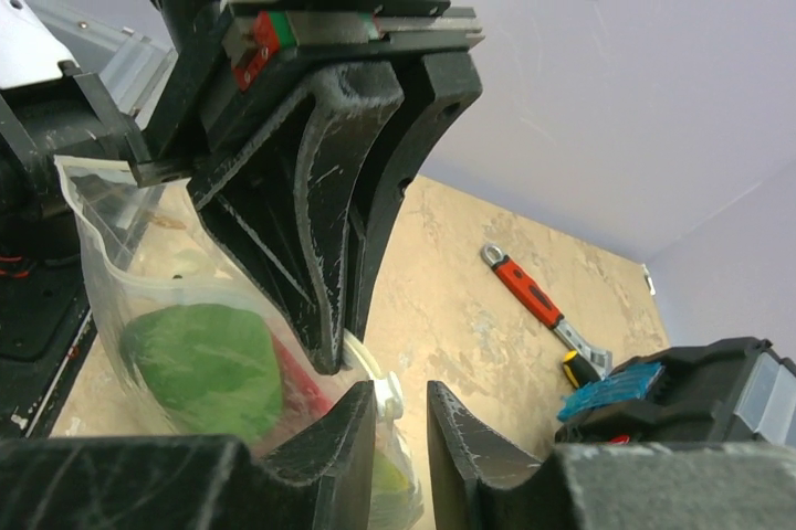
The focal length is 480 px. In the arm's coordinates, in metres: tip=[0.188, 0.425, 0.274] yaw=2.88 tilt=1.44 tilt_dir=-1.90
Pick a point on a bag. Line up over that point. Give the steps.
Bag: at (211, 367)
Where the gripper would land: below the image
Gap right in the image ≈ -0.049 m
Gap up in the image ≈ 0.037 m
Image right, in the arm's axes = (cos(yaw), sin(yaw)) = (cos(2.88), sin(2.88)) = (-0.966, 0.259)
Image up, in the arm's axes = (-sin(yaw), cos(yaw)) = (-0.259, -0.966)
Move = gap right × image right + gap up × image up = -0.049 × (-0.966, 0.259) + 0.037 × (-0.259, -0.966) = (0.038, -0.048) m
New position = tip + move = (0.188, 0.425) + (0.038, -0.048) = (0.226, 0.377) m
Distance to move = √(0.038² + (-0.048)²) = 0.061 m
Lined up to begin with (within 0.02 m)? 0.061 ≥ 0.02, so no
